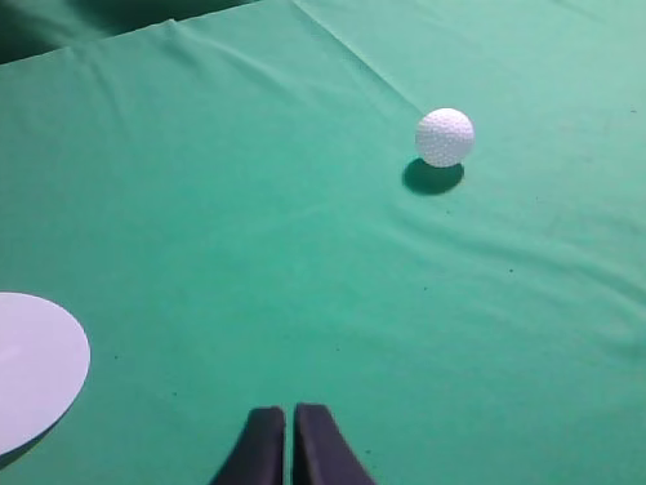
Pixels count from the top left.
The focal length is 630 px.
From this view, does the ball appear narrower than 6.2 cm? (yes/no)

yes

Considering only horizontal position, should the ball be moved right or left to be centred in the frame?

left

